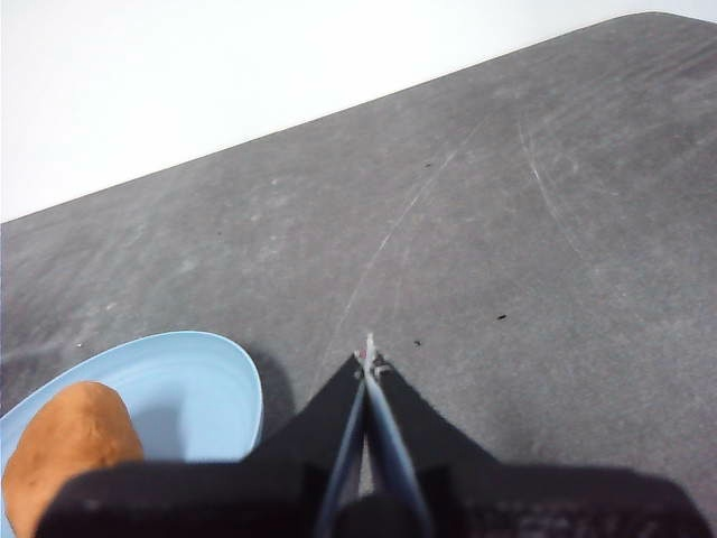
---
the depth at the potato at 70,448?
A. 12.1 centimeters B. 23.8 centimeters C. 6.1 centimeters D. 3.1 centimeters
B
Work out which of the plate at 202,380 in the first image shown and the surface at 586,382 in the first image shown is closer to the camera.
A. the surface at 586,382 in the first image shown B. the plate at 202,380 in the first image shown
A
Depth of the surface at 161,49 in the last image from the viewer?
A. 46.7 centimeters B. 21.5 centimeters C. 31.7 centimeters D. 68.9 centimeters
D
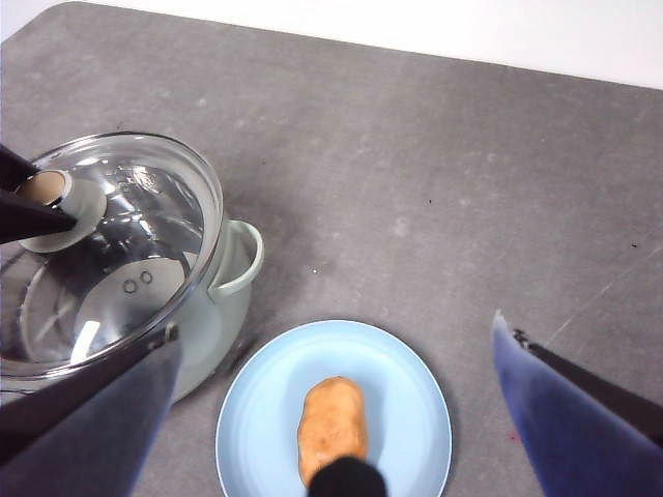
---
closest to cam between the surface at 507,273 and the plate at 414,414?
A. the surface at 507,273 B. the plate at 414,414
B
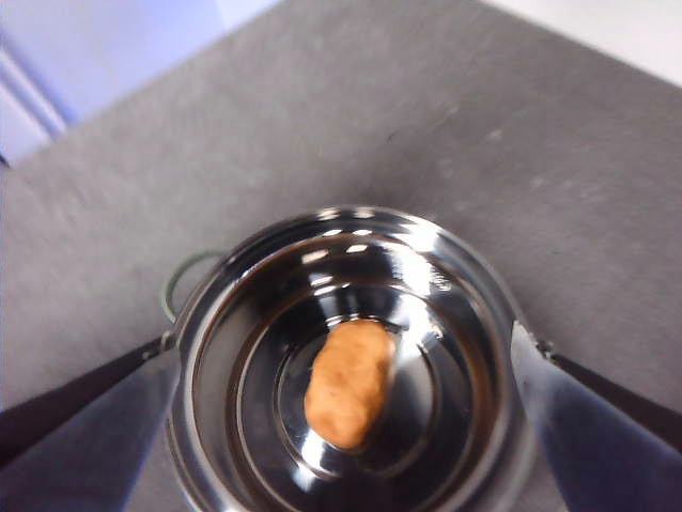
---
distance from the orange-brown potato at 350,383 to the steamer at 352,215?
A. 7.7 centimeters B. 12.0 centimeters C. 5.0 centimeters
B
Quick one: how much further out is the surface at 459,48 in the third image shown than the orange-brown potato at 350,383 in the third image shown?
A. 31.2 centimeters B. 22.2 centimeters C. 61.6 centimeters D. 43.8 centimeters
A
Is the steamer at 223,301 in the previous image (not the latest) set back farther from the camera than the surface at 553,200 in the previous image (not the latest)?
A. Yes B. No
B
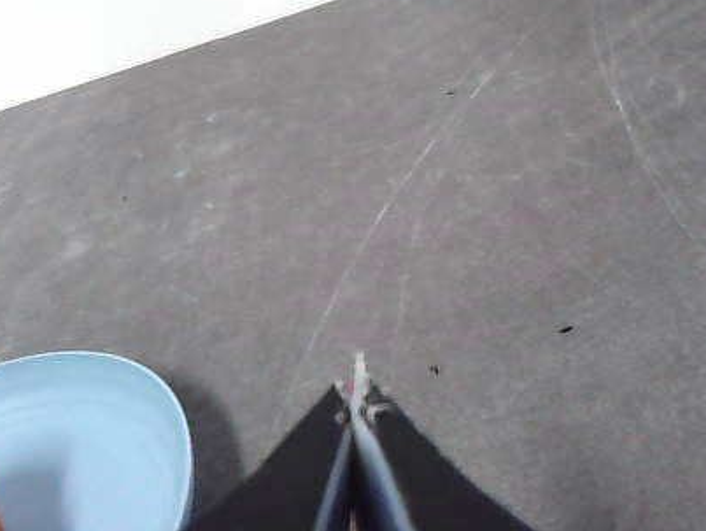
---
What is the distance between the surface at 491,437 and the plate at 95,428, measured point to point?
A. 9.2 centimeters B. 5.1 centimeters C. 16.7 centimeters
C
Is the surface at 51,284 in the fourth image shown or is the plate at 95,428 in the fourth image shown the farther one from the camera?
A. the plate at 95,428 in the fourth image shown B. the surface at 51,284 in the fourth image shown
B
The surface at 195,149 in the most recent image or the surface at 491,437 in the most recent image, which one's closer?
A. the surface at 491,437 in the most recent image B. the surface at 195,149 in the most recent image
A
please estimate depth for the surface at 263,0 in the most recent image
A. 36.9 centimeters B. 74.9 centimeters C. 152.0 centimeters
B
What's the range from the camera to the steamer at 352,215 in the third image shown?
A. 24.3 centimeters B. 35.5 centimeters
B
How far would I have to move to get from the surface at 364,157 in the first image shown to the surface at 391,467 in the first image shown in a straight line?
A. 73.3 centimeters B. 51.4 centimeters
B
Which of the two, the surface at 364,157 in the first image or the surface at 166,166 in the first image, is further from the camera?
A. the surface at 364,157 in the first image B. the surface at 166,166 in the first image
B
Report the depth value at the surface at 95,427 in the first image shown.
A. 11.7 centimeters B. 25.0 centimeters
B
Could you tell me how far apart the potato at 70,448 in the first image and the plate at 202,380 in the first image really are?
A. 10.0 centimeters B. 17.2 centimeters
A
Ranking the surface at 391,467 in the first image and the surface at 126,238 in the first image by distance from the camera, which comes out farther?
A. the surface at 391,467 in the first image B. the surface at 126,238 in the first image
B
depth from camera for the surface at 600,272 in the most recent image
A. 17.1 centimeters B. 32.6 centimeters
B
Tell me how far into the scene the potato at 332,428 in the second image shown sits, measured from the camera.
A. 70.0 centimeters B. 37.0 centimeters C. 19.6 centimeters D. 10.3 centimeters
B
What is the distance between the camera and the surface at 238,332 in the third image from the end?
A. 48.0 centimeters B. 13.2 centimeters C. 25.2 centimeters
A
